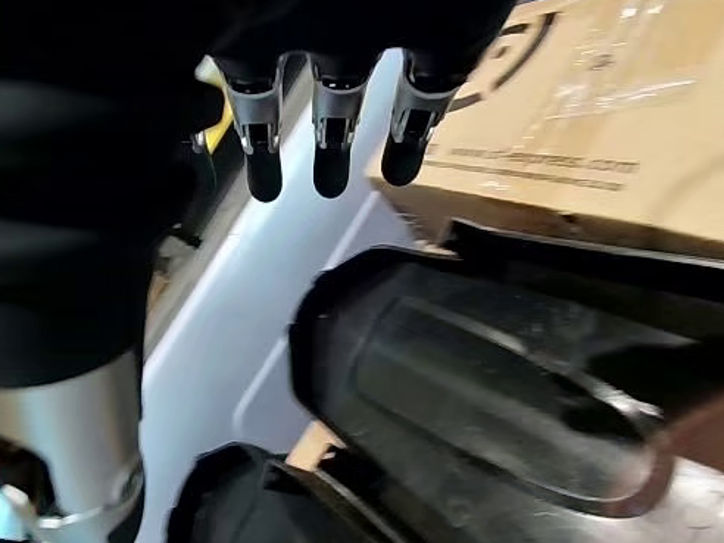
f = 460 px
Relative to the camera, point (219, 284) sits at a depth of 34.8 centimeters.
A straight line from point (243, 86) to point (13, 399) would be 9.0 centimeters long.
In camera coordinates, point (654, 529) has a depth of 14.6 centimeters.
